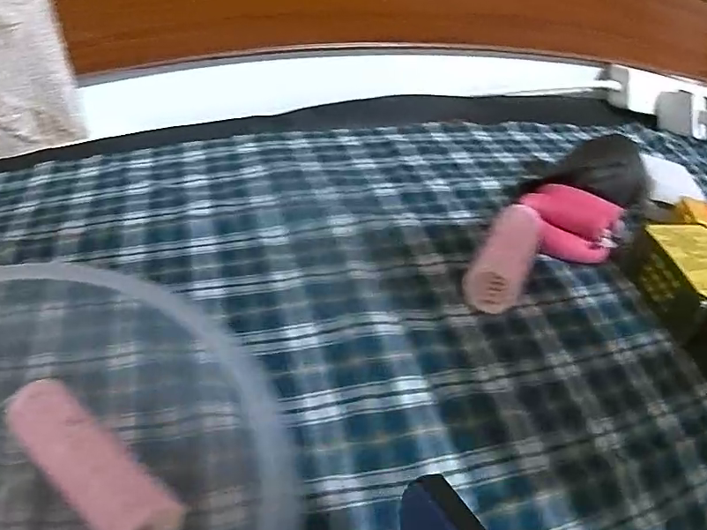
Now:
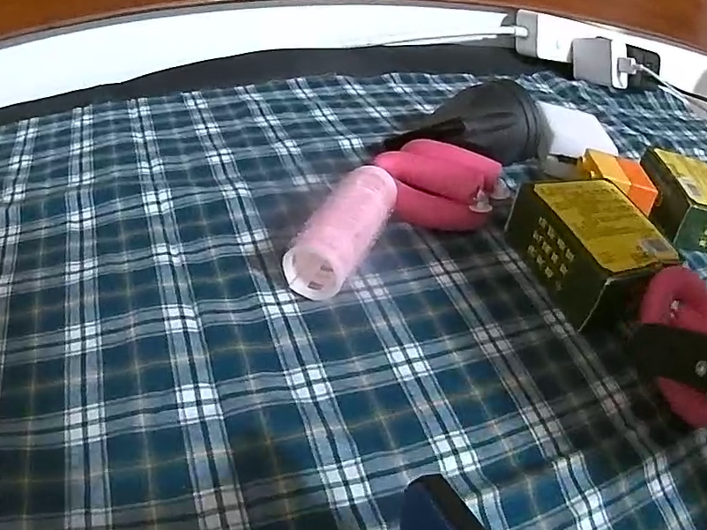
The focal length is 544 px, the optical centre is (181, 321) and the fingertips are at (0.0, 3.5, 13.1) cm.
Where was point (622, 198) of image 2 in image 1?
out of view
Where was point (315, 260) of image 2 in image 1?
[486, 281]
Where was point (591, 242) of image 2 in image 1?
[691, 273]
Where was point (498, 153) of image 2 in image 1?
[614, 197]
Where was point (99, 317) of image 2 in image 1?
[313, 320]
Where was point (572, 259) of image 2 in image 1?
[676, 287]
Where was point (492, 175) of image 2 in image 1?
[612, 217]
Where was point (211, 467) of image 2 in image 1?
[432, 441]
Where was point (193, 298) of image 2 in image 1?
[392, 307]
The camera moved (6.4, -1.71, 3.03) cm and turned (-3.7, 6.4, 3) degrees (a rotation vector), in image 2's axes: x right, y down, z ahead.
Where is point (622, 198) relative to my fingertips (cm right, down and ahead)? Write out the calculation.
In image 1: out of view, so can't triangulate
Depth by eye: about 19.3 cm
Right of the camera: about 21.3 cm
Down from the camera: about -5.9 cm
Offset = (right, down, depth) - fingertips = (21.3, -5.9, 19.3) - (0.0, 3.5, 13.1) = (21.3, -9.4, 6.2) cm
Between the fingers? no
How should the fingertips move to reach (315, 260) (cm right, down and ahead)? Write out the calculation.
In image 1: (486, 281)
Lens distortion: too large to triangulate
Depth by eye: about 19.4 cm
Right of the camera = (x - centre x) * depth / focal length = (315 - 181) * 19.4 / 544 = 4.8 cm
Down from the camera = (y - centre y) * depth / focal length = (260 - 321) * 19.4 / 544 = -2.2 cm
Offset = (right, down, depth) - fingertips = (4.8, -2.2, 19.4) - (0.0, 3.5, 13.1) = (4.8, -5.7, 6.3) cm
Between the fingers? no
